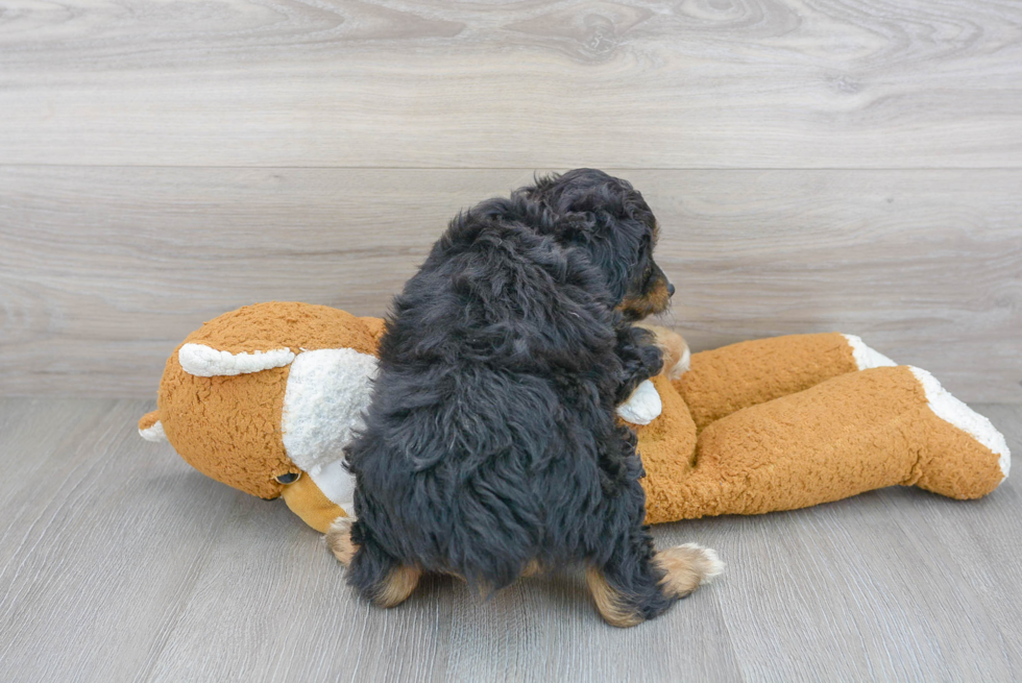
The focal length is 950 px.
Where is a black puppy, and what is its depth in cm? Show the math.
Pixel: (519, 407)
Opposite edges: (482, 588), (563, 175)
Span in pixels = √((563 − 482)² + (588 − 175)²) = 421 px
Real span ≈ 27.5 cm
Distance from the camera = focal length × real span ÷ span in pixels = 950 × 27.5 ÷ 421 = 62.1 cm
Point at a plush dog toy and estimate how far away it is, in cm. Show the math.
Pixel: (683, 415)
Opposite edges: (157, 403), (1002, 440)
Span in pixels = √((1002 − 157)² + (440 − 403)²) = 846 px
Real span ≈ 65.4 cm
Distance from the camera = focal length × real span ÷ span in pixels = 950 × 65.4 ÷ 846 = 73.4 cm
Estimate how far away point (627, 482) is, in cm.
63.8
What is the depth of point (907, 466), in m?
0.750
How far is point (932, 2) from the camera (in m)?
0.797
